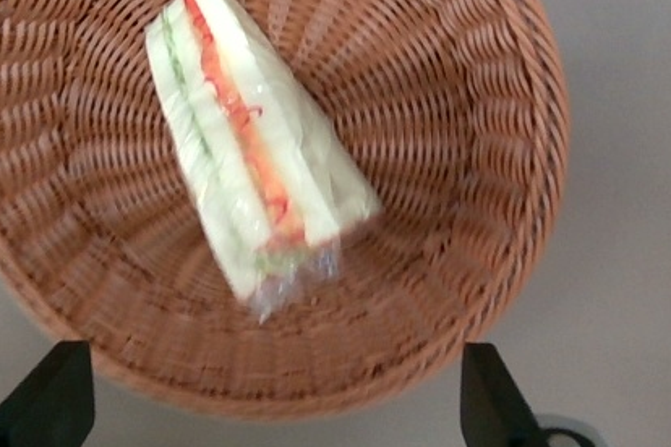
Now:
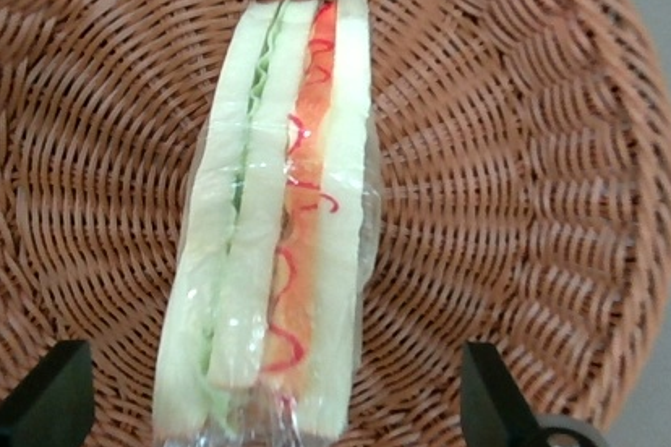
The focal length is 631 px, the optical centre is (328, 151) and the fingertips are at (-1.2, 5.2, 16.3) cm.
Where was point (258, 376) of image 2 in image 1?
[272, 231]
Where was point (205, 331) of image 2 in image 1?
[230, 231]
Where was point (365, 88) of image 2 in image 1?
[237, 26]
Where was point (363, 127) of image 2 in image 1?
[249, 52]
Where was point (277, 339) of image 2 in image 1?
[272, 206]
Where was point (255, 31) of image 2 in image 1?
[157, 43]
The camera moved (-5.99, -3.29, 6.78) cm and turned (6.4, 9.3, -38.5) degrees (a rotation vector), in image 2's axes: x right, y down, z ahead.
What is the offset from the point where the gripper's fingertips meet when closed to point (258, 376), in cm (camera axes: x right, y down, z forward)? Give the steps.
In image 1: (272, 231)
Lens distortion: small
Corrected for the turn = (272, 231) rotated by (-6.4, -9.3, 38.5) degrees = (108, 213)
Disparity in y = 213 - 376 = -163 px
Pixels from centre = 213 - 151 = 62 px
Depth = (focal length · move down - pixels from centre · move ahead) / disparity = (631 · (-3.29) - 62 · 6.78) / (-163) = (-2075.99 - 420.36) / (-163) = -2496.35 / (-163) = 15.3 cm
Right of the camera = (x - centre x) · depth / focal length = (258 - 328) · 15.3 / 631 = -1.7 cm
Down from the camera = (y - centre y) · depth / focal length = (376 - 151) · 15.3 / 631 = 5.5 cm
Offset = (right, down, depth) - fingertips = (-1.7, 5.5, 15.3) - (-1.2, 5.2, 16.3) = (-0.5, 0.3, -1.0) cm
Between the fingers? yes
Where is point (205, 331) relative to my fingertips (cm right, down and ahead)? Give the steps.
In image 1: (230, 231)
Lens distortion: small
Corrected for the turn = (230, 231) rotated by (-6.4, -9.3, 38.5) degrees = (72, 185)
Disparity in y = 185 - 331 = -146 px
Pixels from centre = 185 - 151 = 34 px
Depth = (focal length · move down - pixels from centre · move ahead) / disparity = (631 · (-3.29) - 34 · 6.78) / (-146) = (-2075.99 - 230.52) / (-146) = -2306.51 / (-146) = 15.8 cm
Right of the camera = (x - centre x) · depth / focal length = (205 - 328) · 15.8 / 631 = -3.1 cm
Down from the camera = (y - centre y) · depth / focal length = (331 - 151) · 15.8 / 631 = 4.5 cm
Offset = (right, down, depth) - fingertips = (-3.1, 4.5, 15.8) - (-1.2, 5.2, 16.3) = (-1.9, -0.7, -0.5) cm
Between the fingers? yes
